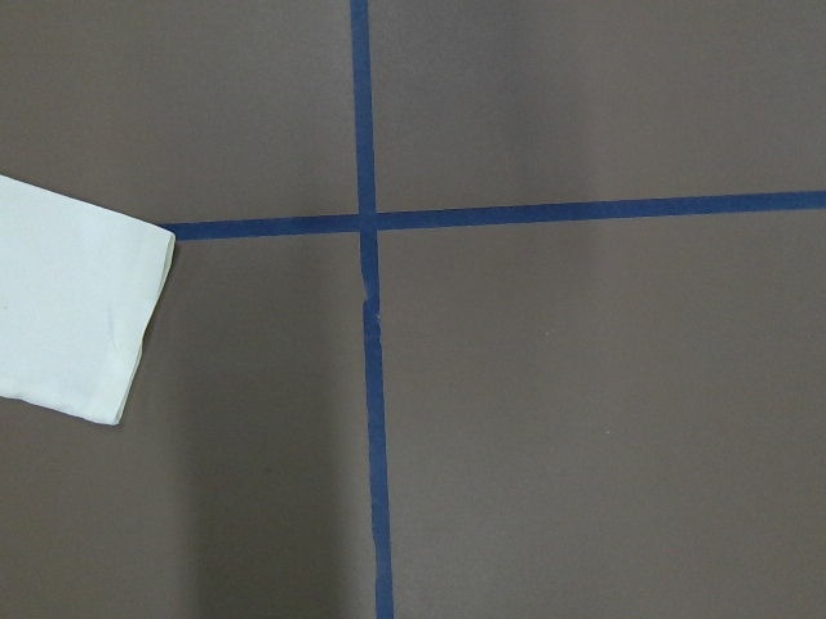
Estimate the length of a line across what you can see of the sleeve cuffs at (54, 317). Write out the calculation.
Actual span ≈ 12.0 cm
Edges: (27, 402), (91, 204)
Span in pixels = sqrt((91 - 27)^2 + (402 - 204)^2) = 208 px
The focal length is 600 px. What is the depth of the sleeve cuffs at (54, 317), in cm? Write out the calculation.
Distance from the camera = focal length * actual span / span in pixels = 600 * 12.0 / 208 = 34.6 cm
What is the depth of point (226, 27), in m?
0.34
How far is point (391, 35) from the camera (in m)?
0.34
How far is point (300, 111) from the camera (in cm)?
34.3
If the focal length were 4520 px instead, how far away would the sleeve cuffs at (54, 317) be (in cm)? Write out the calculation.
Distance from the camera = focal length * actual span / span in pixels = 4520 * 12.0 / 208 = 260.8 cm
